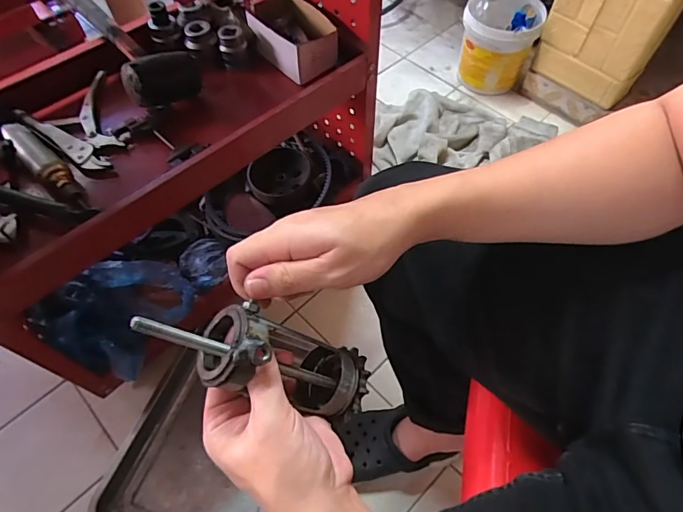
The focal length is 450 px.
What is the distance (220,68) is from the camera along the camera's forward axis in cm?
73.3

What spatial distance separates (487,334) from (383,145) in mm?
790

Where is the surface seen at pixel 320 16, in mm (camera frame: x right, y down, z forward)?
(-34, -387, 723)

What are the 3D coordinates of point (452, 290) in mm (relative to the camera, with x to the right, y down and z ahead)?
(101, 32, 408)

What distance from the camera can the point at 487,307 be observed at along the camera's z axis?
40.1 cm

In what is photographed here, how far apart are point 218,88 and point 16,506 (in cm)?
74.6

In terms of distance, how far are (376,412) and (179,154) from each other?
0.526 meters

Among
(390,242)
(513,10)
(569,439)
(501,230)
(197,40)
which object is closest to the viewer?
(390,242)

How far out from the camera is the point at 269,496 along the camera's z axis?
243mm

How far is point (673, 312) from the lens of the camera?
0.321 metres

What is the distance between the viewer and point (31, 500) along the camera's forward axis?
0.724 metres

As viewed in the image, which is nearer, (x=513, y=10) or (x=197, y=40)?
(x=197, y=40)

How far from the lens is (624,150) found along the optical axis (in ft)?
0.991

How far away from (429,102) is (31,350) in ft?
3.217

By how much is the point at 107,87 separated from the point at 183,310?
0.383 metres

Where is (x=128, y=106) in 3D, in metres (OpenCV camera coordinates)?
(-0.344, -0.241, 0.723)

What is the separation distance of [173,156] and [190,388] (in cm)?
42.7

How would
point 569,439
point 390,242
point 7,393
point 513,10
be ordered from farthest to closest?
point 513,10, point 7,393, point 569,439, point 390,242

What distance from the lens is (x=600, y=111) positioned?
1.118 m

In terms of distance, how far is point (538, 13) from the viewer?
3.600ft

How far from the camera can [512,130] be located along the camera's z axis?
116.5 centimetres

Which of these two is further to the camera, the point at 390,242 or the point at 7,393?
the point at 7,393

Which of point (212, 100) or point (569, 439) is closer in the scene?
point (569, 439)
